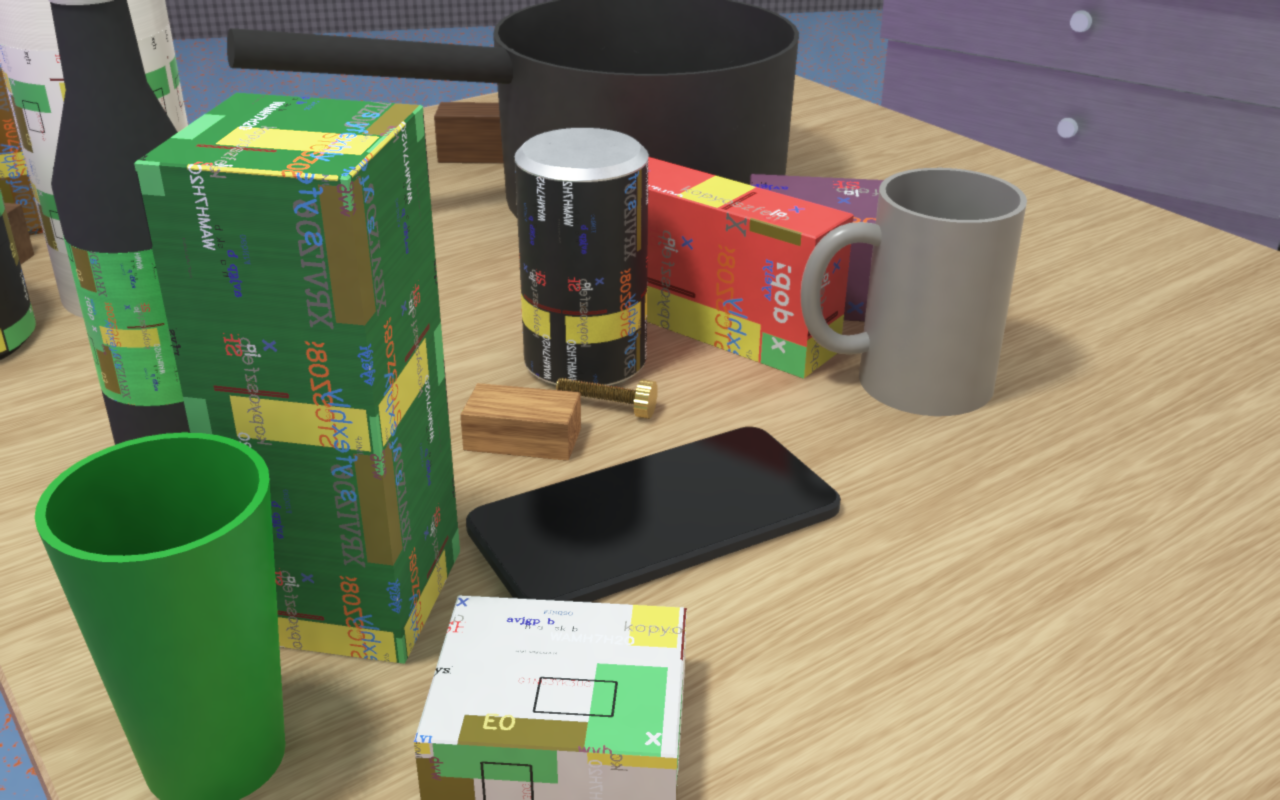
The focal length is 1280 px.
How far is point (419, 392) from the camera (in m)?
0.476
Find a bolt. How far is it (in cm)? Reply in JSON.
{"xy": [621, 395], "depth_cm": 64.3}
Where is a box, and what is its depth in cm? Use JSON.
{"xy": [739, 266], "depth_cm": 67.5}
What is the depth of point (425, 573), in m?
0.505
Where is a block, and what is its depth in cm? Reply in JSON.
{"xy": [521, 421], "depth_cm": 60.4}
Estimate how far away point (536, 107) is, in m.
0.793
